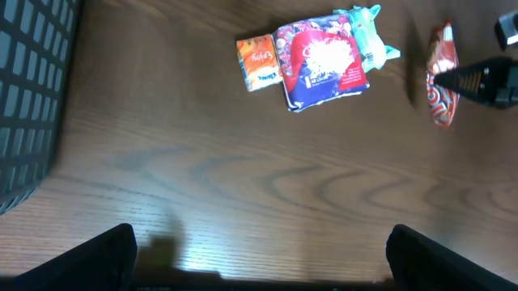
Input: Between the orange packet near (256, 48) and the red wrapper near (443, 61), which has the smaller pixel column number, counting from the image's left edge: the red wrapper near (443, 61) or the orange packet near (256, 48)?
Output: the orange packet
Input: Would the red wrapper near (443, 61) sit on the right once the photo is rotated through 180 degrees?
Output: no
